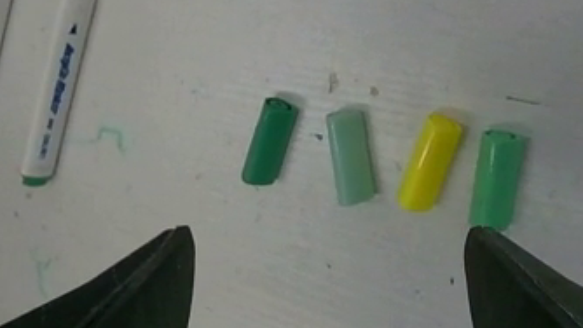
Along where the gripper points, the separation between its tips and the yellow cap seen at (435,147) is 1.9 in.
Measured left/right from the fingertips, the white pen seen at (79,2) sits 3.9 in left.
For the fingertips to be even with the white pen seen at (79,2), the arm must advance 4.9 in.
